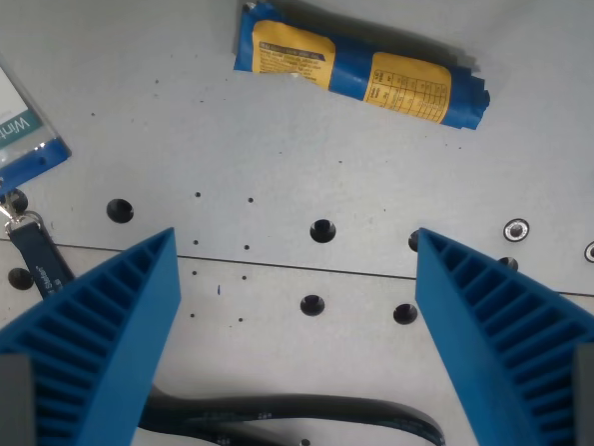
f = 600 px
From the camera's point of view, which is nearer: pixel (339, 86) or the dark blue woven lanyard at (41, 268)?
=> Pixel (339, 86)
